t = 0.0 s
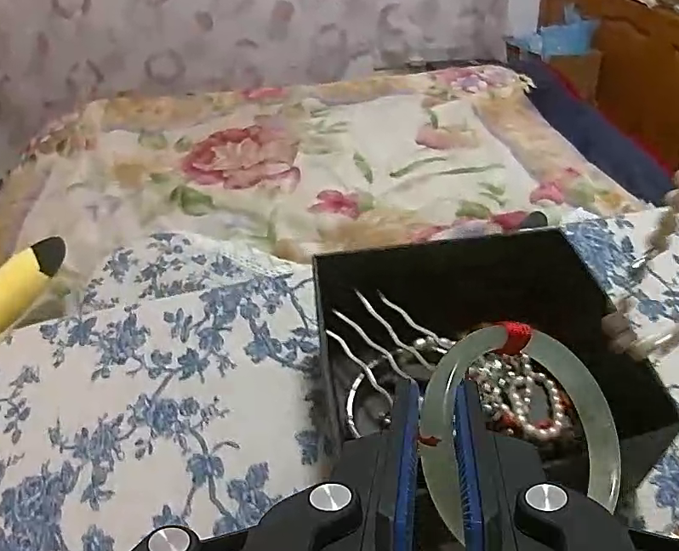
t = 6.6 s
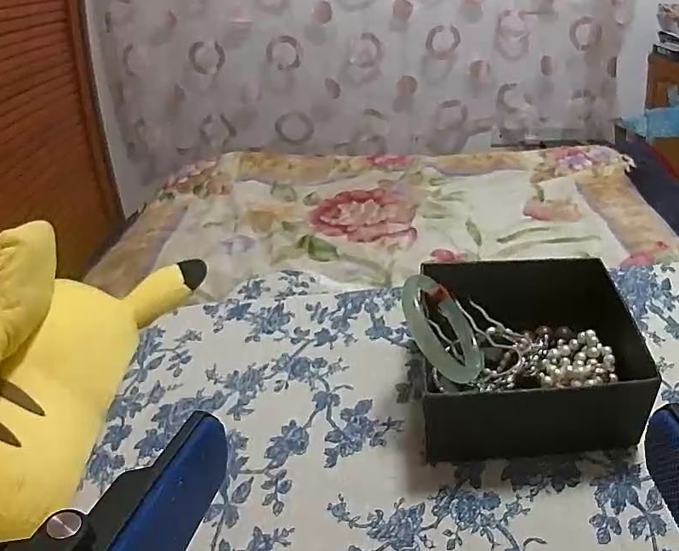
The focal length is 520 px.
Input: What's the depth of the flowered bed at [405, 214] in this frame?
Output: around 120.6 cm
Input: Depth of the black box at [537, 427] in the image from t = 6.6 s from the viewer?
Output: around 25.6 cm
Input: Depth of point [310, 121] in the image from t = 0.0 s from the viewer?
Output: around 118.4 cm
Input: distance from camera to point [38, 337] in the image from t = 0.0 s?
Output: around 30.0 cm
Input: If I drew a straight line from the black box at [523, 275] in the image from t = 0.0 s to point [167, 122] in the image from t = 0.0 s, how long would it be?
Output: around 115.7 cm
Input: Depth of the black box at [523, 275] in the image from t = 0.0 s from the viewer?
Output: around 26.0 cm
